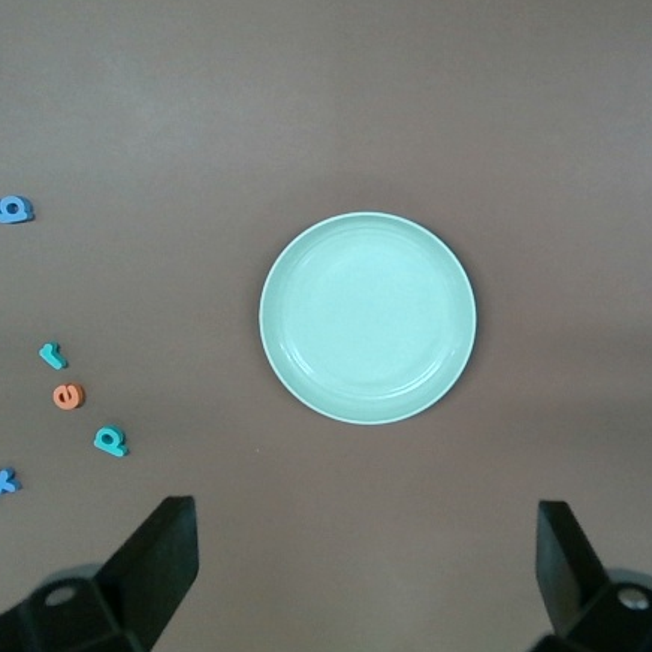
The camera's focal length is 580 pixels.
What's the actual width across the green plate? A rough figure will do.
That'd be about 20 cm.
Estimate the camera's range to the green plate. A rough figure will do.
That's 55 cm.
